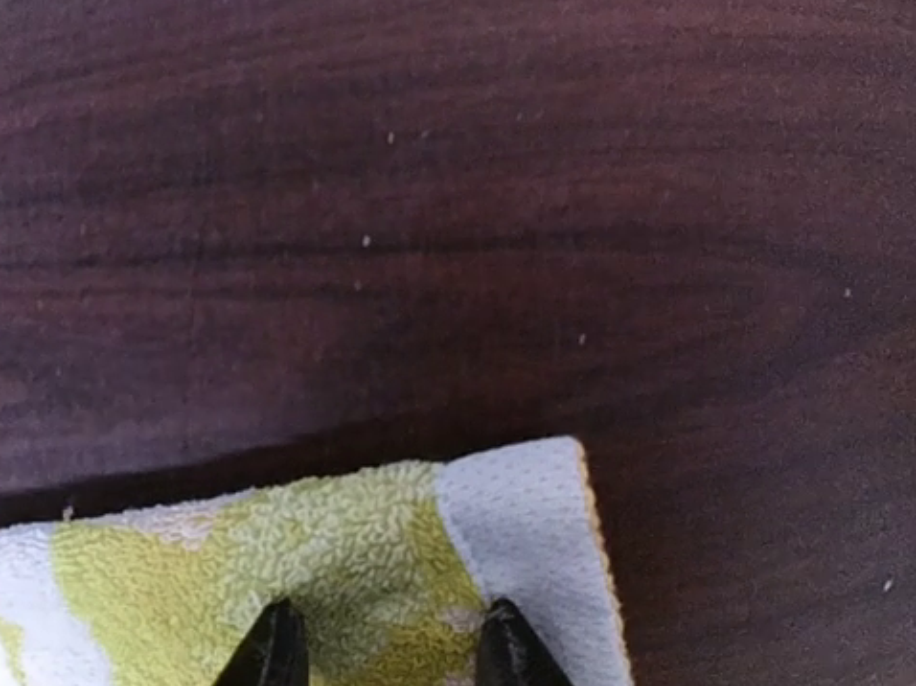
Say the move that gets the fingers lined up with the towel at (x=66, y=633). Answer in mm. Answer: Move 58 mm left and 9 mm down to align with the towel at (x=66, y=633).
